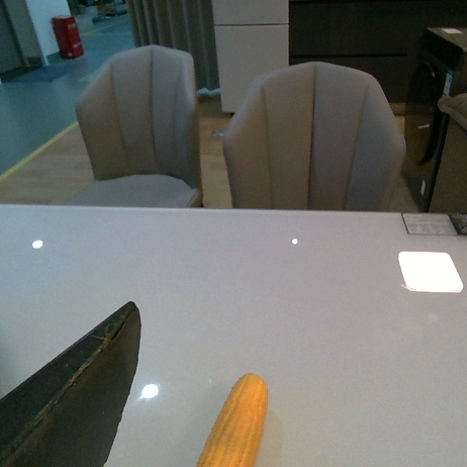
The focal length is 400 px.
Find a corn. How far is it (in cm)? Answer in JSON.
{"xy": [235, 423], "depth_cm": 37.1}
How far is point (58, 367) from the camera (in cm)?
7.4
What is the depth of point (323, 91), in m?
1.002
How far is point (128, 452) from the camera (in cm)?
40.0
